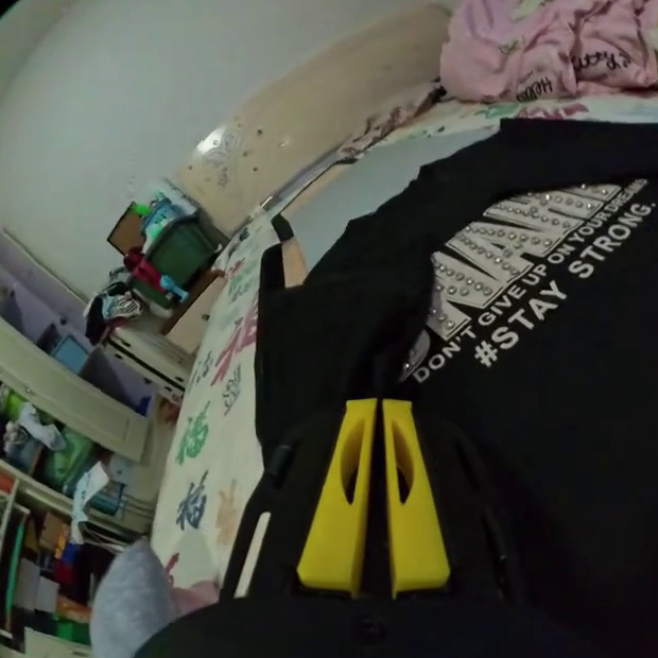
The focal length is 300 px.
how far away is the point at (139, 482) from the point at (335, 254)
I need it in cm. Roughly is fine.
Answer: 242 cm
Which is closer: the point at (484, 155), the point at (139, 482)?
Answer: The point at (484, 155)
Depth of the point at (485, 381) from the viewer in cm? Roughly is fine.
Answer: 17 cm
what is distance of the point at (532, 263) to the camera
I need it in cm. Roughly is fine.
Answer: 21 cm
